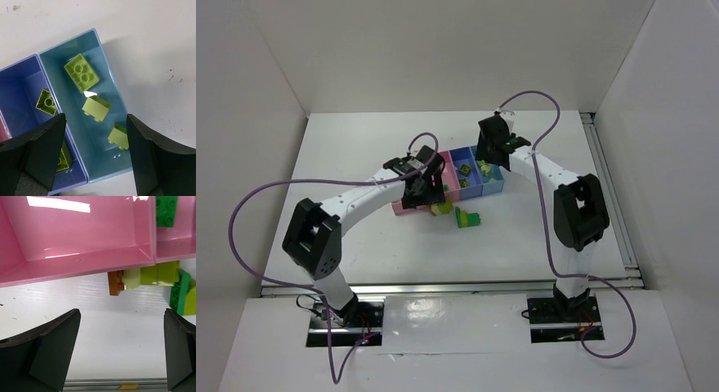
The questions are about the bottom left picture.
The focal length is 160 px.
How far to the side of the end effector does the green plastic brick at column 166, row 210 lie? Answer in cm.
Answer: Best guess: 5.4 centimetres right.
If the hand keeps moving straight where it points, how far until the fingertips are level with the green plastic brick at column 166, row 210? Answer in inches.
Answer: Close to 4.0 inches.
